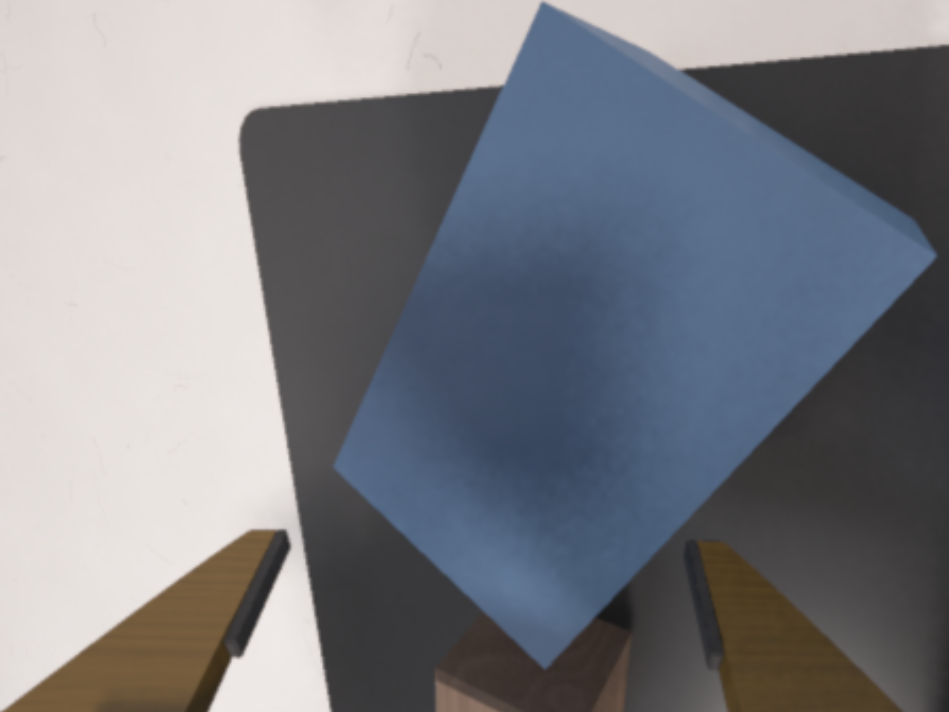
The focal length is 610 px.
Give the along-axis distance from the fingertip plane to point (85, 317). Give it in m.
Approx. 0.119 metres.
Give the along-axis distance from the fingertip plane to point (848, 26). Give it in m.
Approx. 0.031 metres.
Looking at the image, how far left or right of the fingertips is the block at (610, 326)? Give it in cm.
2.0 centimetres to the right to line up with the block at (610, 326).
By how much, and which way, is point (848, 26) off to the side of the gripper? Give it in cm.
Close to 5.9 centimetres to the right.
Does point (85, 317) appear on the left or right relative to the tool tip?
From what I can see, left.
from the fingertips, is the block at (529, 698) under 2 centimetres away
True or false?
false
